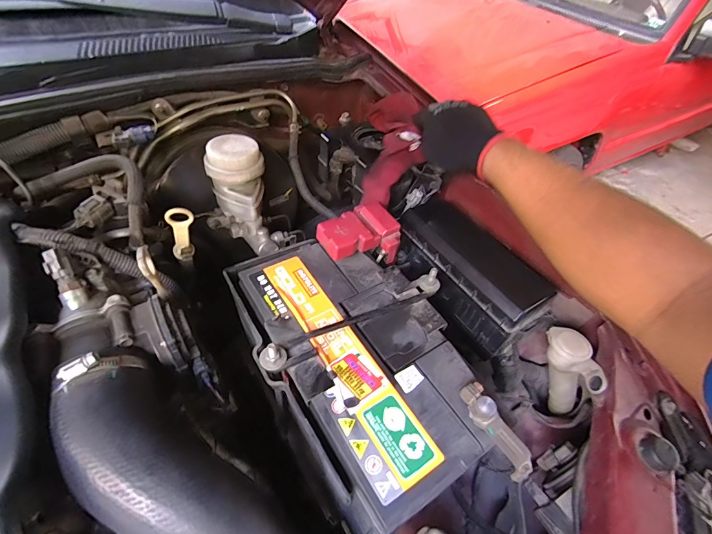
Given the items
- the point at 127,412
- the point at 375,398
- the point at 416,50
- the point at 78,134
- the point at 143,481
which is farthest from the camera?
the point at 416,50

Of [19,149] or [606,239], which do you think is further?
[19,149]

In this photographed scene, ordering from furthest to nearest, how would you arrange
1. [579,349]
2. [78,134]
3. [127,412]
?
1. [78,134]
2. [579,349]
3. [127,412]

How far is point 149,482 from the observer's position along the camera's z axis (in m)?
0.253

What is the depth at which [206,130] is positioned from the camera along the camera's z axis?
0.606 metres

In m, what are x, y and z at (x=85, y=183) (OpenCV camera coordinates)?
(-0.373, -0.115, 0.499)

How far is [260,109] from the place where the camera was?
590 mm

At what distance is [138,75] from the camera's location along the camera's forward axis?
1.576 ft

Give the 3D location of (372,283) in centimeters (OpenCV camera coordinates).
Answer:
(2.0, 2.0, 43.7)

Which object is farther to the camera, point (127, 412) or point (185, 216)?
point (185, 216)

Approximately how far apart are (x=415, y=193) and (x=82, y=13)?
53.6 cm

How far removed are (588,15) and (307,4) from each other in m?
1.678

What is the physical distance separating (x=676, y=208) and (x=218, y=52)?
2.478 meters

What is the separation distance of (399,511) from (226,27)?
2.265ft

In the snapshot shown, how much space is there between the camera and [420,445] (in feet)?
1.037

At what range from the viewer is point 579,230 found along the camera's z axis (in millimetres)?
326

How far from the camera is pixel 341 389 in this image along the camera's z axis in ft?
1.128

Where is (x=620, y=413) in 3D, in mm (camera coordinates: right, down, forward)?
(282, 156, 387)

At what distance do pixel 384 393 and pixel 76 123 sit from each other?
492 mm

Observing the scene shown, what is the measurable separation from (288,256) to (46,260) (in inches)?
9.32

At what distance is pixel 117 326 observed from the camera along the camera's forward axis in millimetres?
333

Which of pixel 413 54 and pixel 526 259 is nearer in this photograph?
pixel 526 259

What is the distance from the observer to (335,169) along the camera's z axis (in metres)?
0.601
